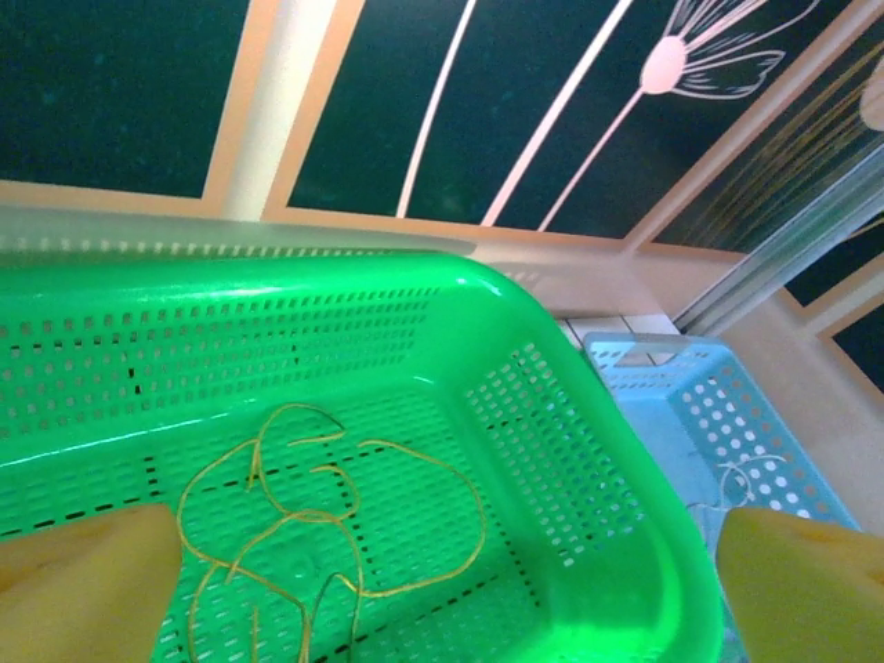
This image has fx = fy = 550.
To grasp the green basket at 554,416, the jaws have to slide right.
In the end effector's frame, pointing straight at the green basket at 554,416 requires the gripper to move down.
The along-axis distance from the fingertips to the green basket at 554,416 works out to 22.6 cm.
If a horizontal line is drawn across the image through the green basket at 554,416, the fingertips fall below it.
